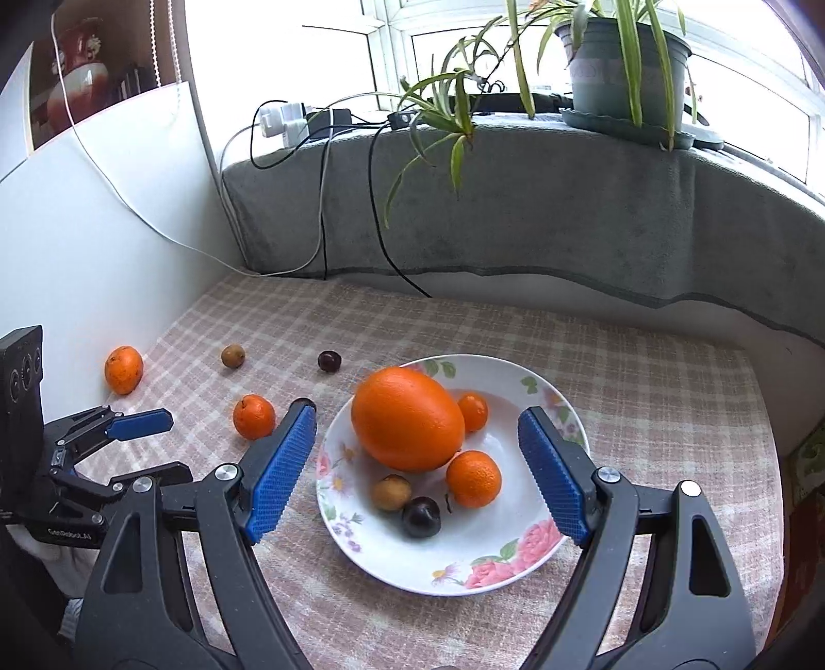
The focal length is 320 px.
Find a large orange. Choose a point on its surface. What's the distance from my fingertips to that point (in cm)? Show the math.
Where the fingertips would meet: pixel (417, 413), depth ≈ 12.9 cm
Large orange: pixel (408, 422), depth ≈ 17.9 cm
Ahead = object depth - fingertip depth = 17.9 - 12.9 = 5.0 cm
Right of the fingertips ≈ -0.5 cm
Down from the fingertips ≈ 2.0 cm
Total distance = √(ahead² + right² + down²) = √(5.0² + (-0.5)² + 2.0²) = 5.4 cm
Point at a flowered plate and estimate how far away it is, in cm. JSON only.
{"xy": [488, 548], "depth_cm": 15.0}
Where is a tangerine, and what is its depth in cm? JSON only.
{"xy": [474, 475], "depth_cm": 16.8}
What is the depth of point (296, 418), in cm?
10.1
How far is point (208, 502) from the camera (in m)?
0.056
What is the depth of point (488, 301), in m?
0.363
